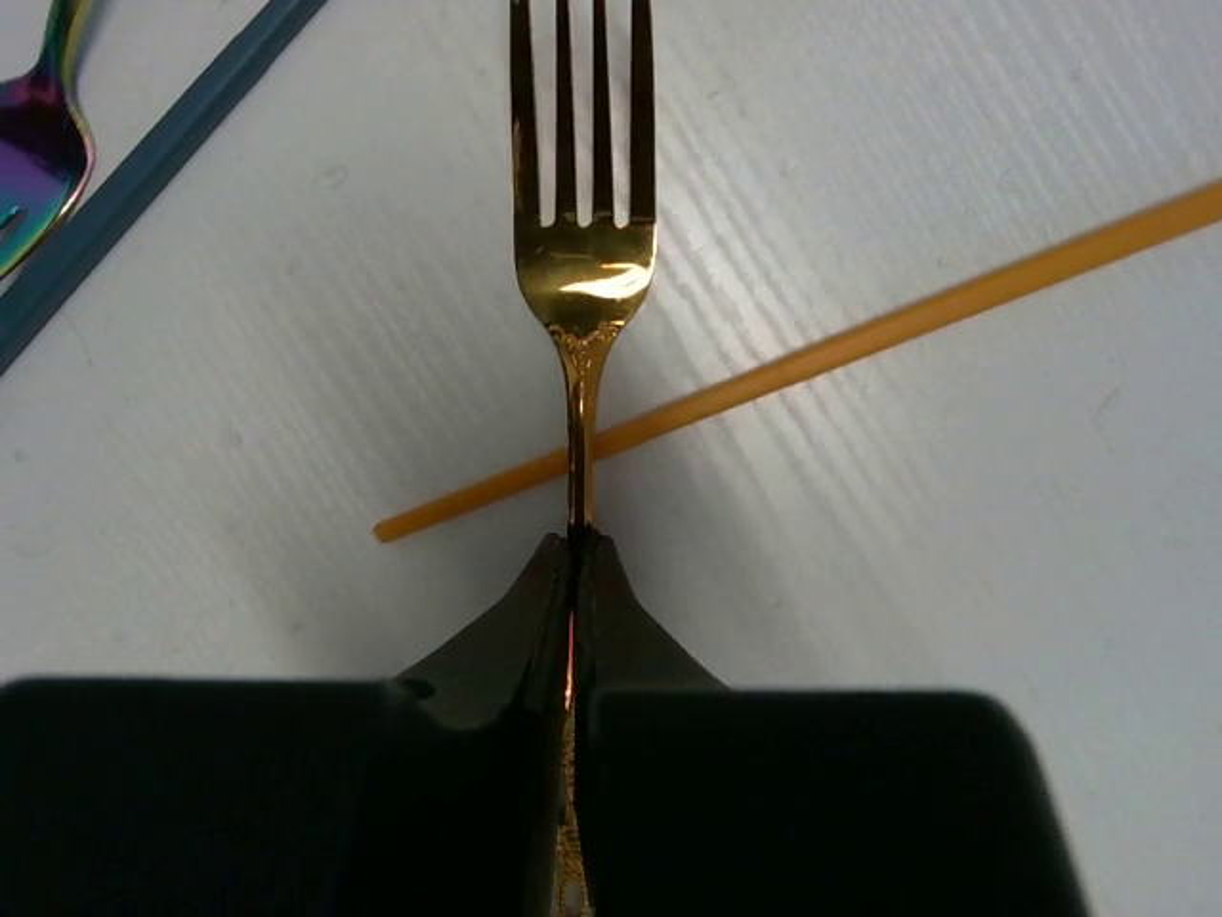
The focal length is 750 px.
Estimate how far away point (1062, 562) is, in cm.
15.1
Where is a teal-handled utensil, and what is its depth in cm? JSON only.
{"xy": [44, 132], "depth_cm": 13.8}
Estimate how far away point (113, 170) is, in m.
0.141
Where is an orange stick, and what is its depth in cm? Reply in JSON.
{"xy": [1186, 214], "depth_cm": 14.1}
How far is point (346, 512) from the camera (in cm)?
15.1
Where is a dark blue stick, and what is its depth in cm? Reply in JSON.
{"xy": [58, 268], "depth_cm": 14.2}
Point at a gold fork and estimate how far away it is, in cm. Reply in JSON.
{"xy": [583, 276], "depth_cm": 13.9}
